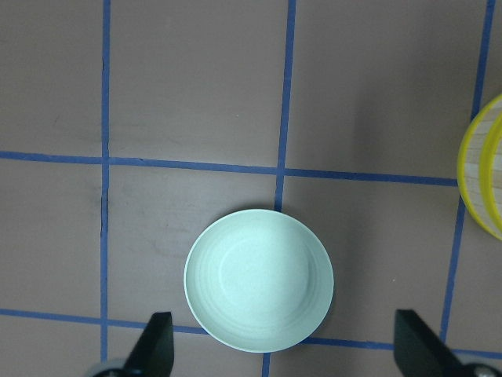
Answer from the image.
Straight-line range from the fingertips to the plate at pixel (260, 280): 13.8 inches.
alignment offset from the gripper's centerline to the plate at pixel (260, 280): 0.2 inches left; 4.2 inches down.
